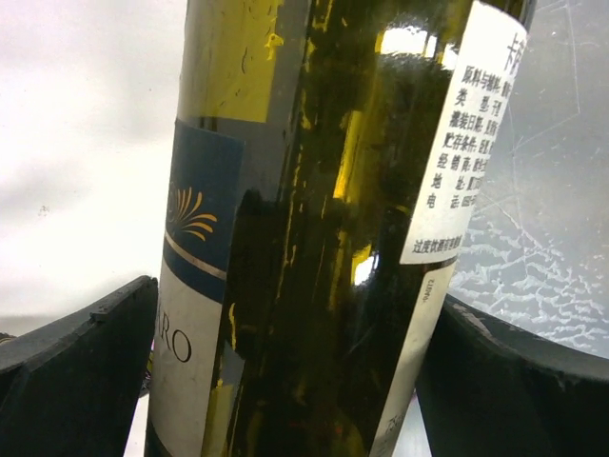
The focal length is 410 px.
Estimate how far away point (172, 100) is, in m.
0.27
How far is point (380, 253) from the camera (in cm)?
7.5
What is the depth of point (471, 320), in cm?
9.7
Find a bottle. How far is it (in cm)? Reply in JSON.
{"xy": [342, 104], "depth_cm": 6.7}
